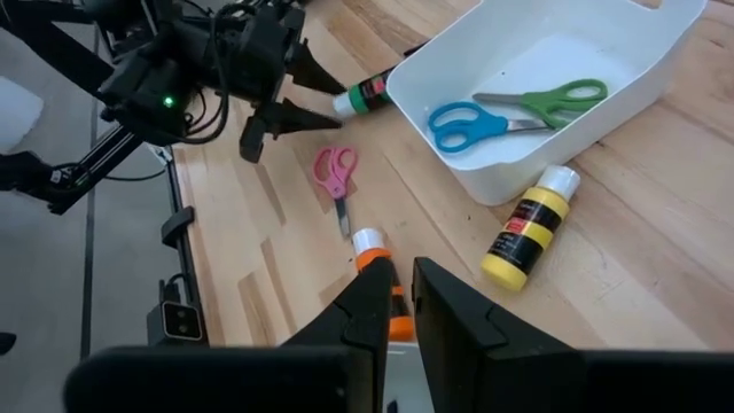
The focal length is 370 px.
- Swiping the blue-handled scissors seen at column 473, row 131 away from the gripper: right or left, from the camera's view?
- right
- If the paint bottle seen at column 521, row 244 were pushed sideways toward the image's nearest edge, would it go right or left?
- right
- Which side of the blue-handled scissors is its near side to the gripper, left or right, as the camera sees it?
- left
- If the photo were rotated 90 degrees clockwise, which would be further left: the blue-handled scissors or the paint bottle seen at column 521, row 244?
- the paint bottle
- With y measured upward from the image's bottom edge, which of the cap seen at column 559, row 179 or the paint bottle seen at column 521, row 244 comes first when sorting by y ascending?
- the paint bottle
